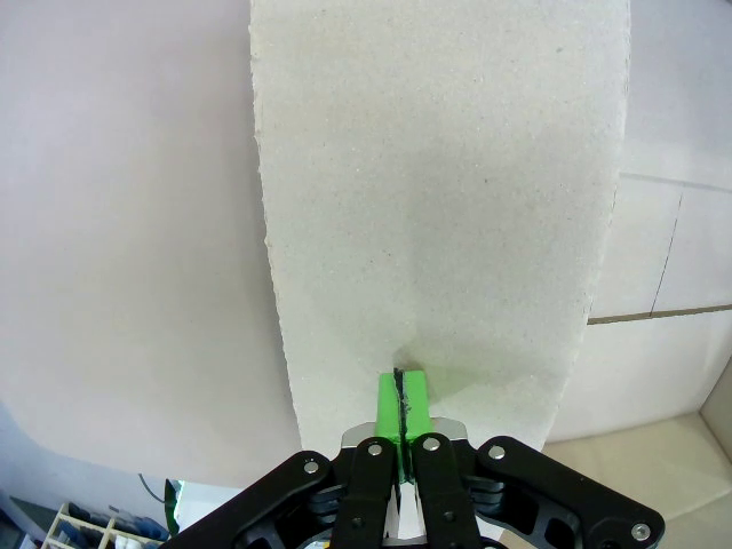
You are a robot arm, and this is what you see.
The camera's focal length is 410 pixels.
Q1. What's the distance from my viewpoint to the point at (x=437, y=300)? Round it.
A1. about 13cm

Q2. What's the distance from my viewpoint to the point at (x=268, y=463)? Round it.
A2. about 32cm

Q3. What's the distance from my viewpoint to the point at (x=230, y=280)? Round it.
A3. about 24cm

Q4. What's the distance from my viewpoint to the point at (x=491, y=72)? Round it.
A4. about 9cm

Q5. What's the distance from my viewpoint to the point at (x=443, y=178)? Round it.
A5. about 11cm

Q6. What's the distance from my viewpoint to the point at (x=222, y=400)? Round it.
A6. about 28cm

